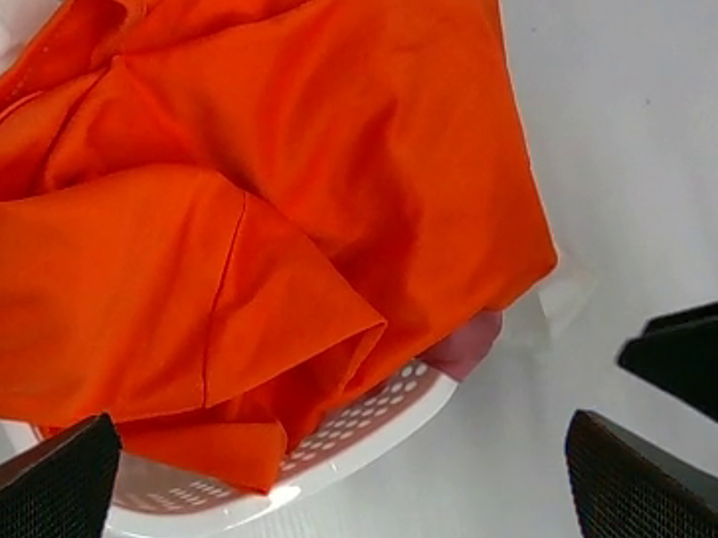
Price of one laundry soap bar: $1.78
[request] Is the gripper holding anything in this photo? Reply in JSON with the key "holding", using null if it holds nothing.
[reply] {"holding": null}
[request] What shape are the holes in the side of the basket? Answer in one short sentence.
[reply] The holes are round.
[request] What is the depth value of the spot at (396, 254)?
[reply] The camera depth at the spot at (396, 254) is 370 mm.
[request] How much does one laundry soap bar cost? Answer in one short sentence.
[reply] One laundry soap bar costs $1.78.
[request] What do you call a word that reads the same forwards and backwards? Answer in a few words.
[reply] A palindrome
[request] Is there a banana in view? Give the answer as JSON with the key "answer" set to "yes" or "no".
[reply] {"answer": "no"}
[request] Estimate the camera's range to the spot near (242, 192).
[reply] The distance between the camera and the spot near (242, 192) comes out to 348 mm.
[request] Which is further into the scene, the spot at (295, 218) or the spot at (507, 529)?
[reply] When the spot at (295, 218) and the spot at (507, 529) are compared by camera distance, the farther is the spot at (507, 529).
